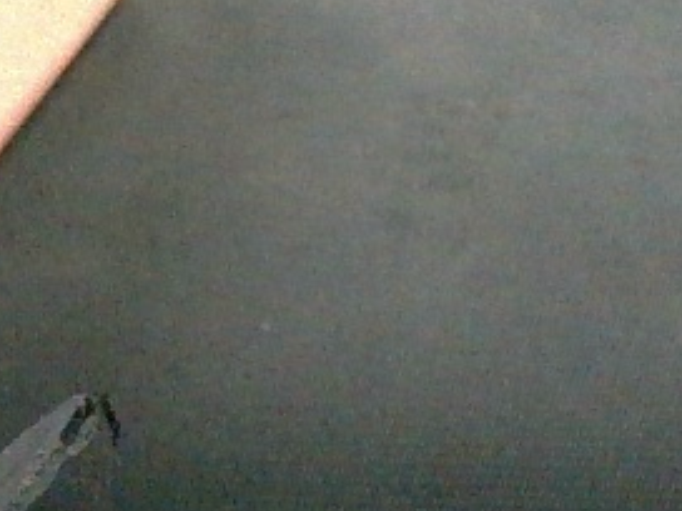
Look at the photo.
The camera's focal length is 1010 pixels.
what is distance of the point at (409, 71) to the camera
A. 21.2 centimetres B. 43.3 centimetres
B
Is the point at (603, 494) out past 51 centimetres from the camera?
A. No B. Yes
A
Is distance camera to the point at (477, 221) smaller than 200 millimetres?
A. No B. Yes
A
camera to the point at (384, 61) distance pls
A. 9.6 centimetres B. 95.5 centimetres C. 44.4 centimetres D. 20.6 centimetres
C
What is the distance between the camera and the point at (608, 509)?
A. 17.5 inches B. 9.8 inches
B
